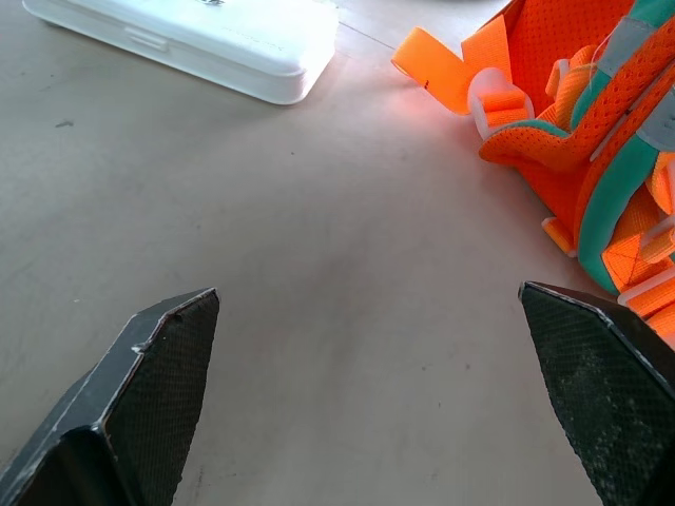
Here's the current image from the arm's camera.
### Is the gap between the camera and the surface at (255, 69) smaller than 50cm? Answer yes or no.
yes

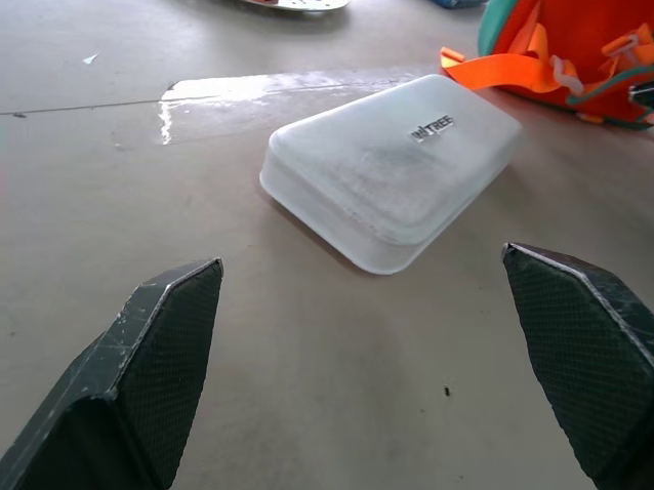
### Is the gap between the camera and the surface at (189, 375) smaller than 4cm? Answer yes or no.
no

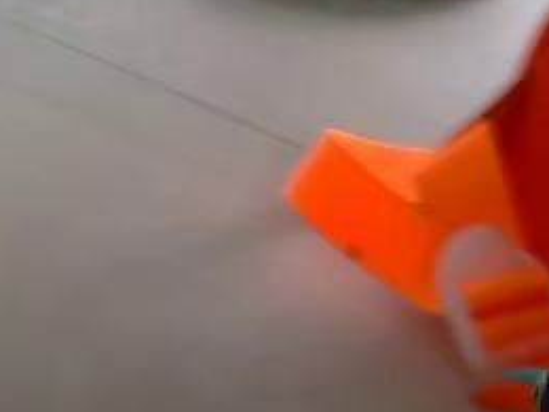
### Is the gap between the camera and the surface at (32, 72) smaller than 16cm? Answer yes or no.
no

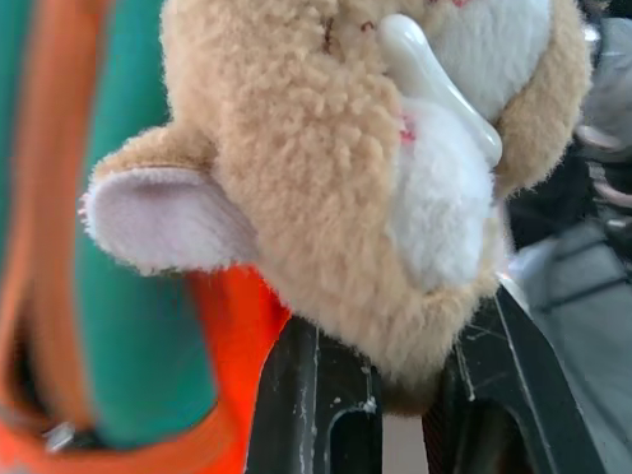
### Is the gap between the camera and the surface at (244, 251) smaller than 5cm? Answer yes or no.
no

